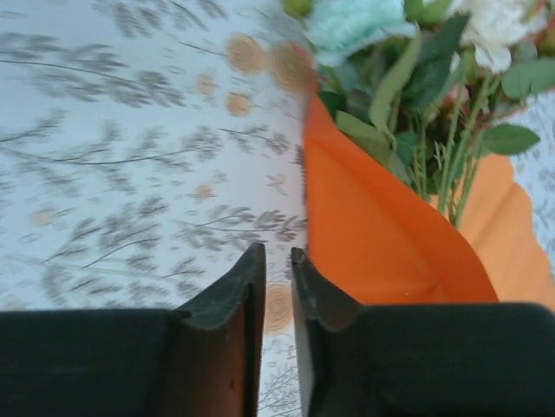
[request] For this image, determine the depth of the grey-and-orange leaf-print tablecloth at x=130, y=173.
[reply] 218 mm
[request] does the camera sit more than 400 mm from pixel x=40, y=295
Yes or no?
[reply] no
[request] Roughly how far is the grey-and-orange leaf-print tablecloth at x=130, y=173 from pixel x=291, y=393 in the actual scene?
[reply] 222 mm
[request] Is pixel x=291, y=393 set back farther from the camera than pixel x=210, y=247? Yes or no?
[reply] yes
[request] Work out how far pixel x=33, y=282 is from the camera's viewpoint.
[reply] 196 mm
[request] From the camera, how far is pixel x=551, y=157?
[reply] 500 mm
[request] In terms of depth, which comes first from the camera: pixel x=182, y=126 or pixel x=507, y=284?
[reply] pixel x=182, y=126
